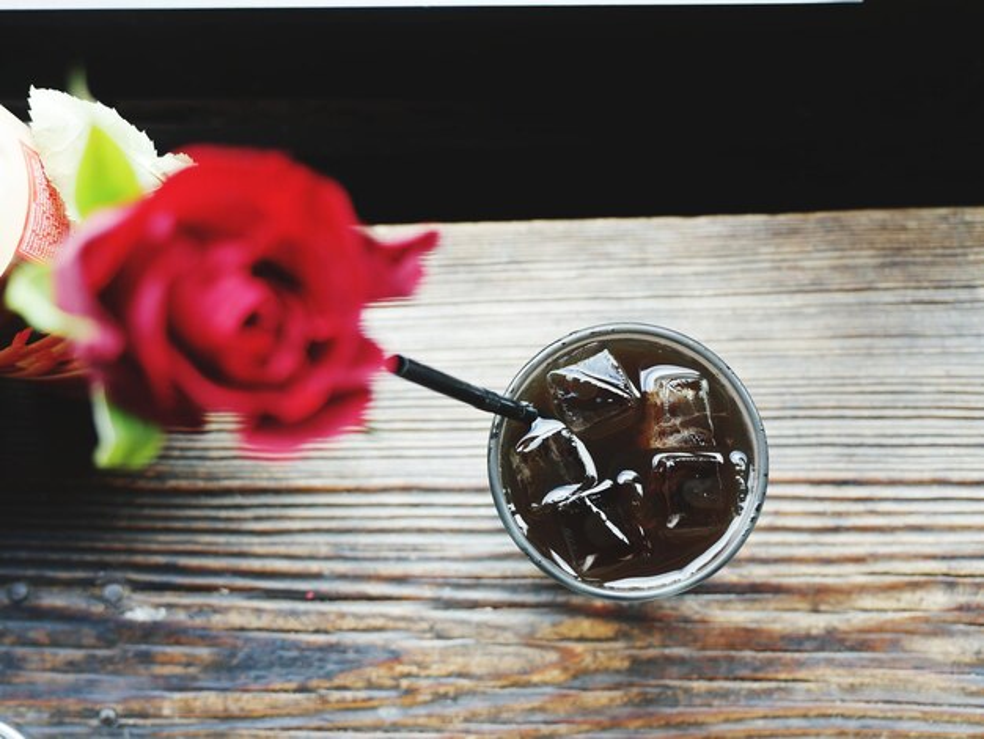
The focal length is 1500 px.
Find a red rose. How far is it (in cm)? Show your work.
Location: (234, 299)
Endpoints: (55, 290), (407, 293)
Apparent size = sqrt((407 - 55)**2 + (293 - 290)**2) = 352 px
Actual size ~ 7.0 cm
Distance = focal length * actual size / apparent size = 1500 * 7.0 / 352 = 29.8 cm
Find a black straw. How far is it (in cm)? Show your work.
Location: (462, 390)
Endpoints: (392, 360), (536, 417)
Apparent size = sqrt((536 - 392)**2 + (417 - 360)**2) = 155 px
Actual size ~ 4.0 cm
Distance = focal length * actual size / apparent size = 1500 * 4.0 / 155 = 38.7 cm
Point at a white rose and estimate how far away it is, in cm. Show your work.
Location: (73, 139)
Endpoints: (32, 121), (173, 172)
Apparent size = sqrt((173 - 32)**2 + (172 - 121)**2) = 150 px
Actual size ~ 3.8 cm
Distance = focal length * actual size / apparent size = 1500 * 3.8 / 150 = 38.0 cm
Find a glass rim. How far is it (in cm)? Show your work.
Location: (733, 530)
Endpoints: (579, 332), (701, 580)
Apparent size = sqrt((701 - 579)**2 + (580 - 332)**2) = 276 px
Actual size ~ 7.8 cm
Distance = focal length * actual size / apparent size = 1500 * 7.8 / 276 = 42.4 cm
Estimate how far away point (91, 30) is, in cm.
49.9
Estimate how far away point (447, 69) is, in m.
0.530
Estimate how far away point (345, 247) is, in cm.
30.6
